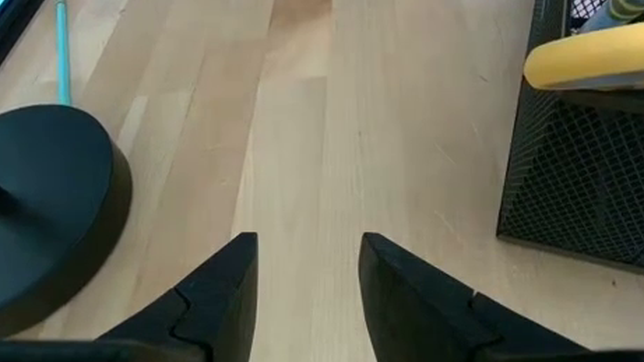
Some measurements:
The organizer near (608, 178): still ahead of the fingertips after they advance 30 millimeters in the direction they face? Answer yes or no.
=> yes
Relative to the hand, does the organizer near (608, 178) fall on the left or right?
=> right
